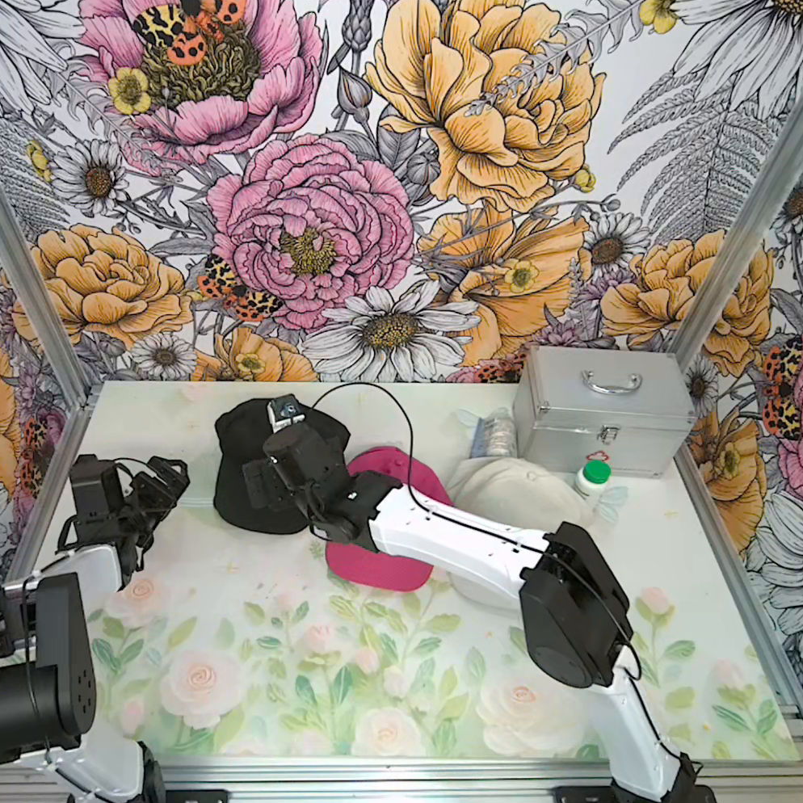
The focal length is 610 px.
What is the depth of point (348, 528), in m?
0.664
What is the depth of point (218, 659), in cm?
89.1
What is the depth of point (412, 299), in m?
1.116
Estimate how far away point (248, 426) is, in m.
1.020
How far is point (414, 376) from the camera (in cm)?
127.2
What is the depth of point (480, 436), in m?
1.158
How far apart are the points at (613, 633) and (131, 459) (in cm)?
62.1
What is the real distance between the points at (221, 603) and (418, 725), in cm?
33.9
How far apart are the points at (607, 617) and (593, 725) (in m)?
0.140
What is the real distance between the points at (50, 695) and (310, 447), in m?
0.345
